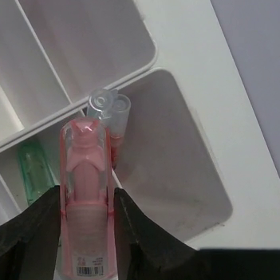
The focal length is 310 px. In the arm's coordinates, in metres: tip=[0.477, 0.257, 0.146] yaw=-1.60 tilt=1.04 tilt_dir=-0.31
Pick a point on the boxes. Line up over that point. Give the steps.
Boxes: at (68, 22)
Where the gripper would land: (86, 196)
Gap right in the image: about 0.007 m (as if seen from straight overhead; perspective puts the point's pixel left of the landing spot)
Gap up in the image: about 0.112 m
Image right, in the arm's axes = (cos(yaw), sin(yaw)) = (cos(-1.60), sin(-1.60)) = (-0.029, -1.000)
Image up, in the arm's axes = (-sin(yaw), cos(yaw)) = (1.000, -0.029)
Move = gap right * image right + gap up * image up = 0.007 * (-0.029, -1.000) + 0.112 * (1.000, -0.029) = (0.112, -0.010) m
Target = tip + move = (0.477, 0.257) + (0.112, -0.010) = (0.589, 0.247) m
Distance to move = sqrt(0.112^2 + (-0.010)^2) = 0.112 m
Lined up before the move (within 0.02 m)? 0.112 >= 0.02, so no
